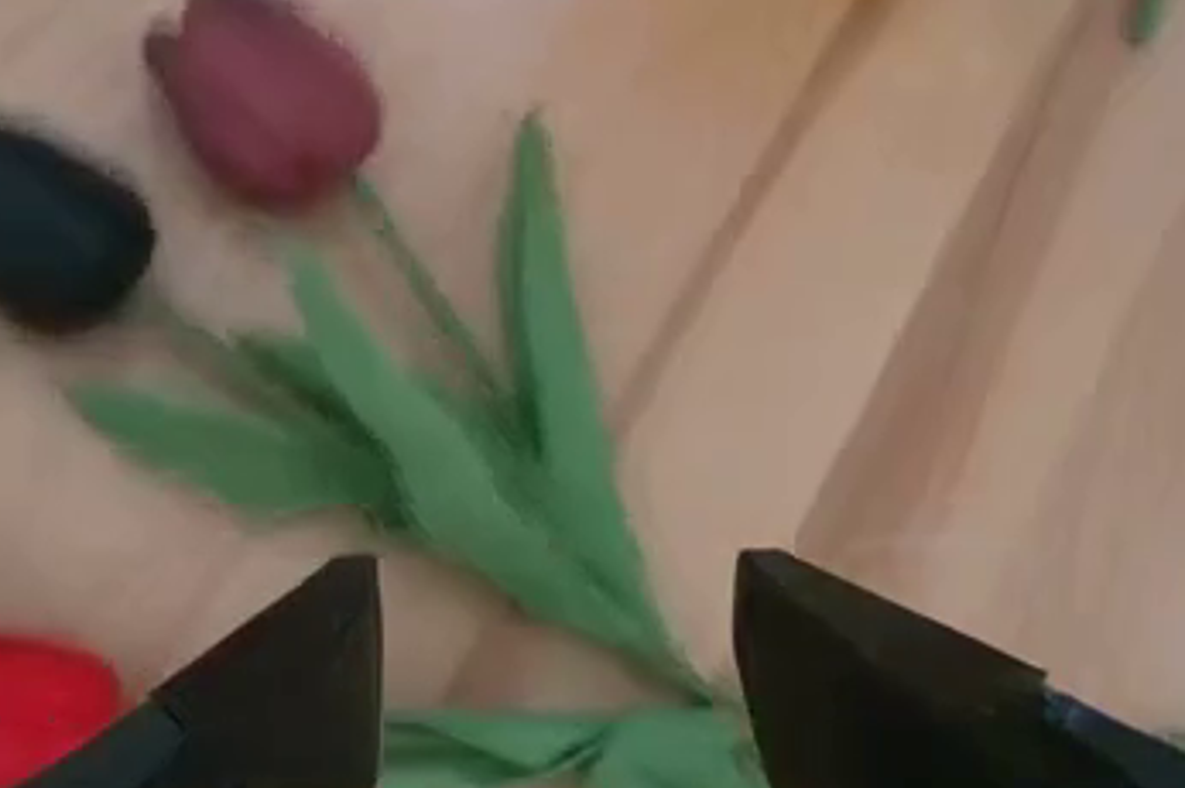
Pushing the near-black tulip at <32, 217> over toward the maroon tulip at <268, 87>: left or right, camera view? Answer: right
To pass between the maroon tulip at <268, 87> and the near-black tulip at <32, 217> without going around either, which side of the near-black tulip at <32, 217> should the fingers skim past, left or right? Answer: right
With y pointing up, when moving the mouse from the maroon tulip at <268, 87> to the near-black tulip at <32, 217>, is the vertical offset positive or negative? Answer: negative
